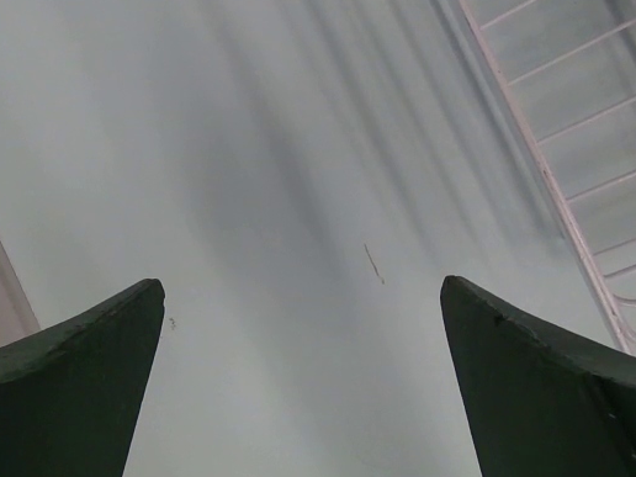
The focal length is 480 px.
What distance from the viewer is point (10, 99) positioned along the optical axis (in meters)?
0.31

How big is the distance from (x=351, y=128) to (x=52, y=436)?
0.20 m

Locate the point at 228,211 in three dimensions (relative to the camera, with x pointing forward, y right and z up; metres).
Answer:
(0.278, -0.052, 0.016)

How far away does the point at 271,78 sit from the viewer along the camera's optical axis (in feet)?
0.84

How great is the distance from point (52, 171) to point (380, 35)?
22.5 centimetres

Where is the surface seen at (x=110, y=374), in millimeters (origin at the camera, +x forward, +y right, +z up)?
(108, -47, -31)

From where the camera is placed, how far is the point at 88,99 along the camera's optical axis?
0.29m

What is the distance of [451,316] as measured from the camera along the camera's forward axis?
14.1cm

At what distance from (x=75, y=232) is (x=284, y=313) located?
15.1 cm

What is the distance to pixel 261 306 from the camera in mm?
283

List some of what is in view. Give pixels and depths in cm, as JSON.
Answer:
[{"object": "rack", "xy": [598, 117], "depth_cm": 21.8}]

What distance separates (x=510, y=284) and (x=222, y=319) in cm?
16.4

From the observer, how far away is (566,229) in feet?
0.71

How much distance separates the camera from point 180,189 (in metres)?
0.28

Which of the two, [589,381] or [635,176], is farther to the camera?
[635,176]

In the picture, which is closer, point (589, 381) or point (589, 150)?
point (589, 381)

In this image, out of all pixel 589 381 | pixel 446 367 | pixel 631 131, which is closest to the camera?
pixel 589 381

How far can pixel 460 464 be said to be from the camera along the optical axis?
0.26 m
